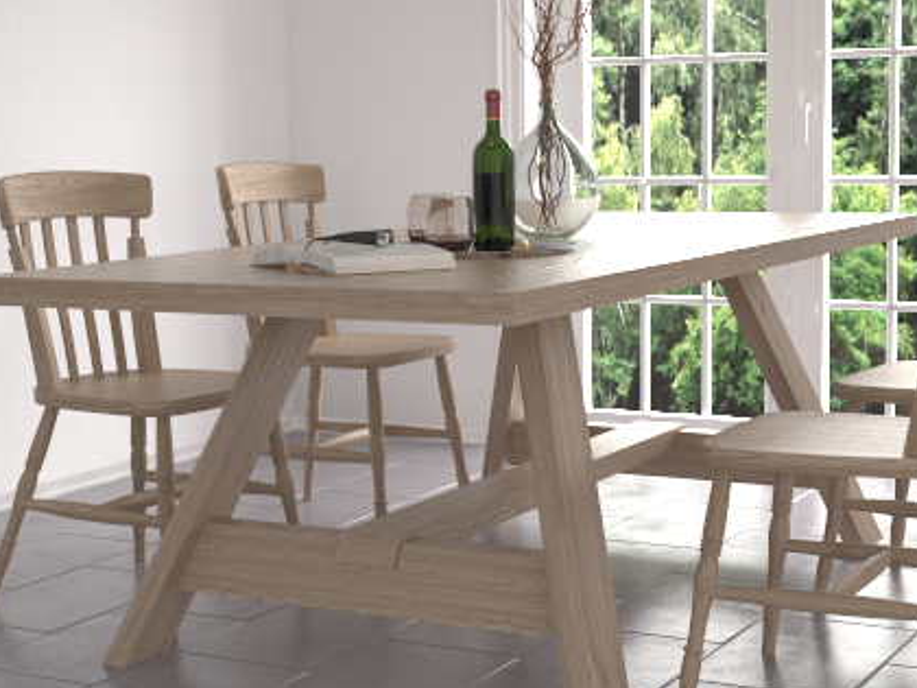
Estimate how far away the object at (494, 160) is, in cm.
369.1
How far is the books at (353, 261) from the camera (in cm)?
330.0
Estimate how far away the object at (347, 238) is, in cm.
329.9
